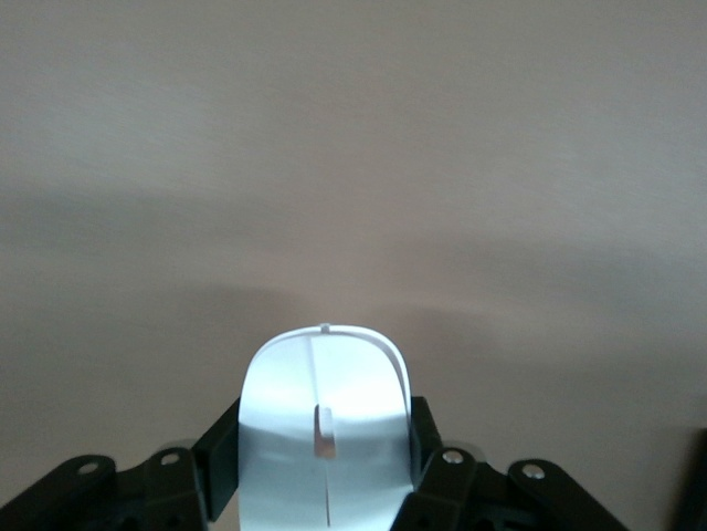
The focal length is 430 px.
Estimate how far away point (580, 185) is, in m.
0.219
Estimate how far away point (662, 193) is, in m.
0.218
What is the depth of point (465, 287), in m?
0.229
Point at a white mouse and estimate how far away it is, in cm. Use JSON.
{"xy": [325, 412], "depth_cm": 12.6}
